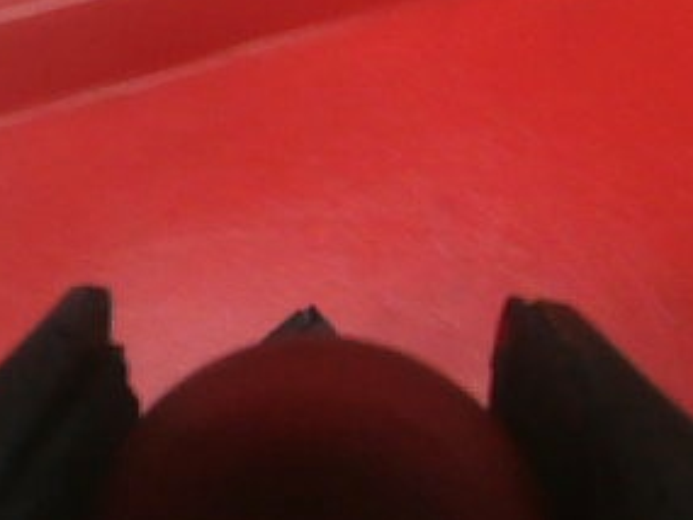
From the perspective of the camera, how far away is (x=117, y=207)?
10.55 inches

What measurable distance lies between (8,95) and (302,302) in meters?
0.08

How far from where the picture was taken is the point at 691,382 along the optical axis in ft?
0.87

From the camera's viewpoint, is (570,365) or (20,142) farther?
(20,142)

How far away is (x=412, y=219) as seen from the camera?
271 mm

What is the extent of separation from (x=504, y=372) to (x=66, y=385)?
0.05 metres

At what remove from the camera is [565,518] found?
0.10m

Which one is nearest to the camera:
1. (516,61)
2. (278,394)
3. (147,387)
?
(278,394)

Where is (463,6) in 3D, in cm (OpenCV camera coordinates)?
(2.8, -6.1, 28.3)

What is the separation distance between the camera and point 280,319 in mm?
265

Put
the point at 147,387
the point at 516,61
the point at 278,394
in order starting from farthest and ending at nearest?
the point at 516,61
the point at 147,387
the point at 278,394

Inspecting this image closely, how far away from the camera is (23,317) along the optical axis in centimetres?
26.2

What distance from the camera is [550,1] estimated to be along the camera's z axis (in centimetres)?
28.4

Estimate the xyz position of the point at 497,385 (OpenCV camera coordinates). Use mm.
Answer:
(16, 13, 130)

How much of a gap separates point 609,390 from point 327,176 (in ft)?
0.57

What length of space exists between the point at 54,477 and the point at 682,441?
48mm

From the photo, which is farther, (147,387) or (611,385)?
(147,387)

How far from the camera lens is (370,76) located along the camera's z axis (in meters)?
0.28

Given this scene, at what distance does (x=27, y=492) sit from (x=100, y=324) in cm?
2.8

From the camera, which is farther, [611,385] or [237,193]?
[237,193]

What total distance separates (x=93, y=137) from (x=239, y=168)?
3.4 cm

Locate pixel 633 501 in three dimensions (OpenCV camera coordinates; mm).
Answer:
(21, 17, 90)

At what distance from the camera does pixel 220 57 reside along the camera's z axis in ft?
0.90
